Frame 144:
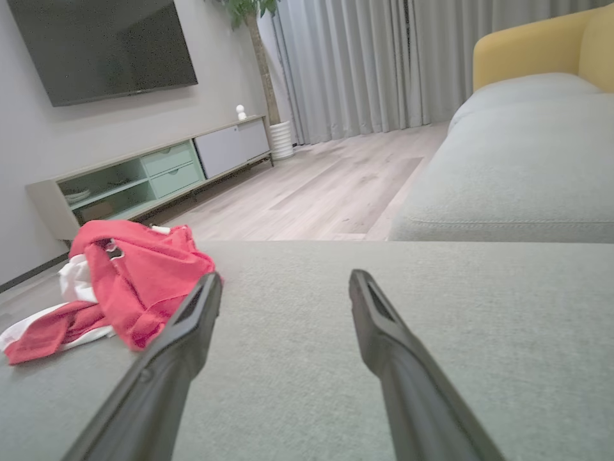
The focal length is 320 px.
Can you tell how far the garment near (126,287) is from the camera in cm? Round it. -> Around 34 cm.
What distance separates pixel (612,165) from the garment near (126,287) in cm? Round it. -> Around 73 cm.
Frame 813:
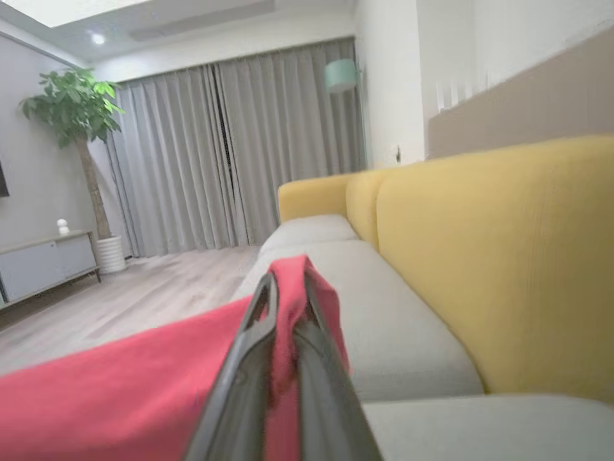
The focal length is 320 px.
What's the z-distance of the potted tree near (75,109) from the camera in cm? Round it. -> Around 274 cm.
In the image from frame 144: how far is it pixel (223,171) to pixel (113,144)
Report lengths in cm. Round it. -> Around 81 cm.
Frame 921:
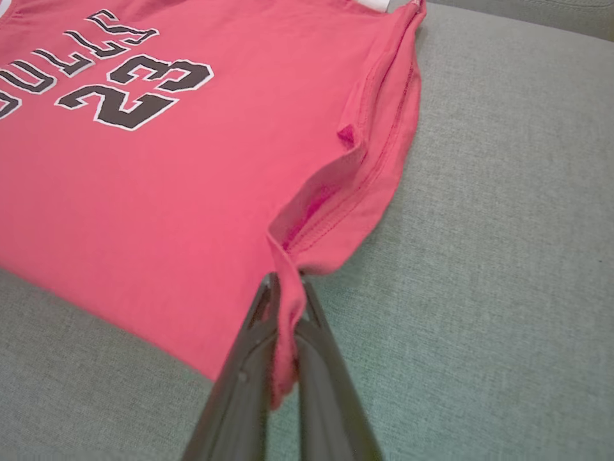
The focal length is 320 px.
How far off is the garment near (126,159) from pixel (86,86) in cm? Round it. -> Around 9 cm.
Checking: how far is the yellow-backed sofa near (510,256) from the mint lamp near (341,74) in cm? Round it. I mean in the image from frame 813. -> Around 285 cm.
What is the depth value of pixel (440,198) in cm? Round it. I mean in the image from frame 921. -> Around 21 cm.
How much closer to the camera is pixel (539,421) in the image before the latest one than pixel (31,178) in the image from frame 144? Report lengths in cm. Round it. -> 136 cm.
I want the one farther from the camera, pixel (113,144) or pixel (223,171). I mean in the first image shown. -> Pixel (223,171).
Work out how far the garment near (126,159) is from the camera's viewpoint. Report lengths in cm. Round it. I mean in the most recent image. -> Around 19 cm.
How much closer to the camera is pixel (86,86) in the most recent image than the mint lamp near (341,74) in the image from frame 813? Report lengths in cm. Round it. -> 275 cm.
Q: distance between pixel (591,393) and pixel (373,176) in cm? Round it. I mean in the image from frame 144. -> Around 199 cm.
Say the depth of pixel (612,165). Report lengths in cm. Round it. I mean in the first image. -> Around 52 cm.
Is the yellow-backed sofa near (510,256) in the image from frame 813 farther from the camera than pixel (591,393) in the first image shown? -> Yes.
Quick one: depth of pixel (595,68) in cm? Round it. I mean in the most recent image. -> Around 31 cm.
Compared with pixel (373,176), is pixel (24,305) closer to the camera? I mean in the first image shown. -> Yes.
